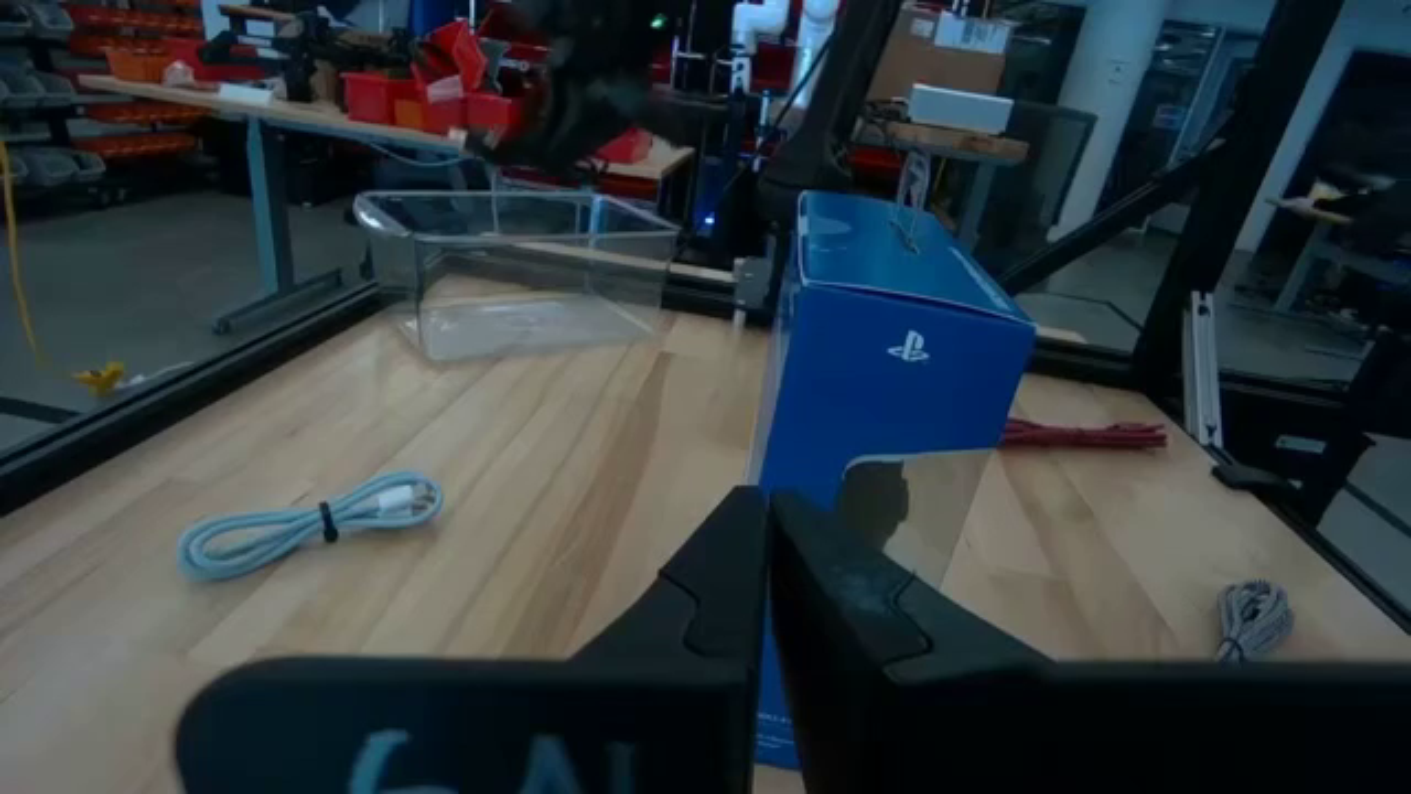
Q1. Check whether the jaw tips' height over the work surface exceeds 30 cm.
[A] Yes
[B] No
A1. B

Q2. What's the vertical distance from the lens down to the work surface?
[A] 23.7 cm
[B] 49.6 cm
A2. A

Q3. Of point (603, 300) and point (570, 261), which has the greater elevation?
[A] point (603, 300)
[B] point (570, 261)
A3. B

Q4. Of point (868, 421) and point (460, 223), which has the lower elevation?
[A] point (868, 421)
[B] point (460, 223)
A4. B

